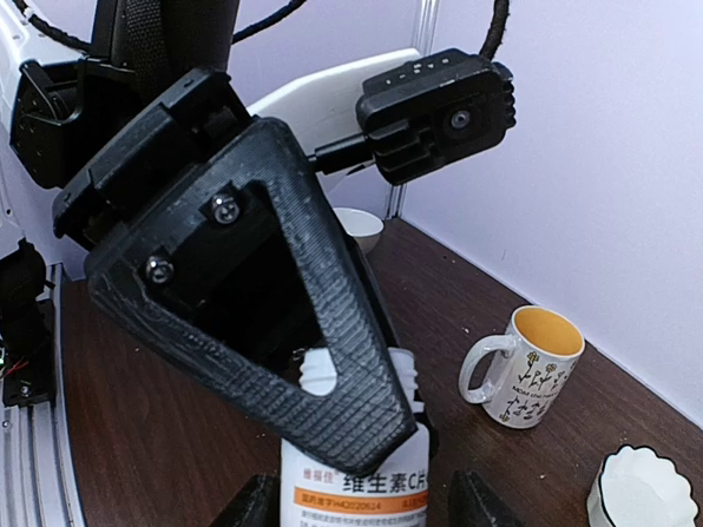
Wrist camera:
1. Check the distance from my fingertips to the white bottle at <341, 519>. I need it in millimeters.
The white bottle at <341, 519> sits 27 millimeters from the gripper's fingertips.
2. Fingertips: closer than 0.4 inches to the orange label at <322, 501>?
No.
